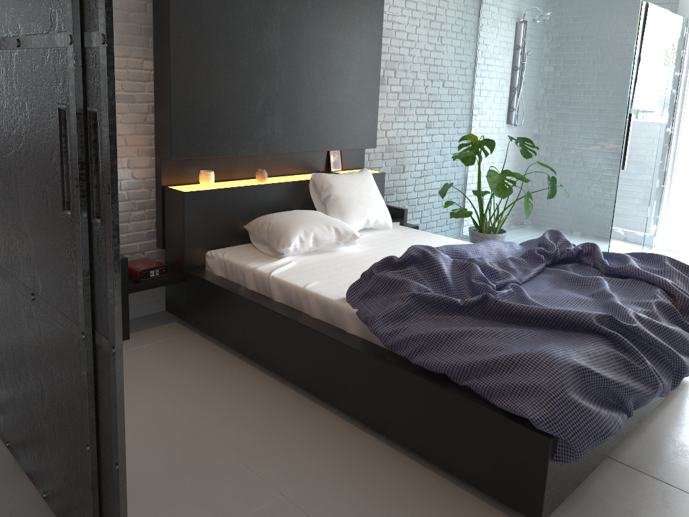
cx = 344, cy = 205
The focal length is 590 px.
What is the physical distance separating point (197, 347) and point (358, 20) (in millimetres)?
2383

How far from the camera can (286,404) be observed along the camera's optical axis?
2.58m

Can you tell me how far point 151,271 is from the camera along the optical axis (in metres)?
3.17

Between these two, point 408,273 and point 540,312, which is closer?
point 540,312

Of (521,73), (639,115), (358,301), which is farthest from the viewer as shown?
(521,73)

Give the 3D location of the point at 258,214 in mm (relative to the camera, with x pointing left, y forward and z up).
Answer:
(518, 3589, -54)

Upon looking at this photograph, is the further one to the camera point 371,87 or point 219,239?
point 371,87

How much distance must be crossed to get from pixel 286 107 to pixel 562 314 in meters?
2.20

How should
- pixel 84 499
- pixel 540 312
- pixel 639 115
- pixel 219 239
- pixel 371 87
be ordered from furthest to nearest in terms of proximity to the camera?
pixel 639 115, pixel 371 87, pixel 219 239, pixel 540 312, pixel 84 499

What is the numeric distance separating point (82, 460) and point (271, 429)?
889 mm

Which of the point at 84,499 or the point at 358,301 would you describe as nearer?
the point at 84,499

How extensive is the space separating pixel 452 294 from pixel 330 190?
55.6 inches

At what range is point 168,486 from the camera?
2.02m

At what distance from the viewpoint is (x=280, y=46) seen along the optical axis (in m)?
3.63

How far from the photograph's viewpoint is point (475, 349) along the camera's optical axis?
211 cm

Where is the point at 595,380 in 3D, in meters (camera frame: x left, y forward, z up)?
(-0.82, 1.94, -0.57)

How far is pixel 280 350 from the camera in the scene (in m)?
2.73

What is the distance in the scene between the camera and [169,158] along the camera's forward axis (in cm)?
325

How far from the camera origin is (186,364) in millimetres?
2905

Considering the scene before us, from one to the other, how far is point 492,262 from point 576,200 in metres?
2.34

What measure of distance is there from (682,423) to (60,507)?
8.06 ft

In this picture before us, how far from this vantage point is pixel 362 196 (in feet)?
12.6

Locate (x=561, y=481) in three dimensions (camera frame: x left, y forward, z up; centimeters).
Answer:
(-71, 194, -90)
